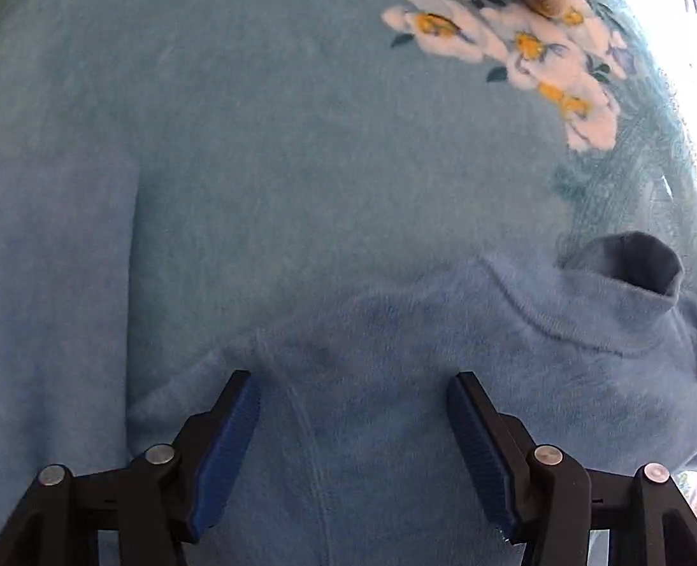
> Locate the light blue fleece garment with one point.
[343, 335]
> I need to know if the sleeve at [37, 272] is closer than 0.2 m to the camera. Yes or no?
Yes
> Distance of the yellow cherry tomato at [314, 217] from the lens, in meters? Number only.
Not in view
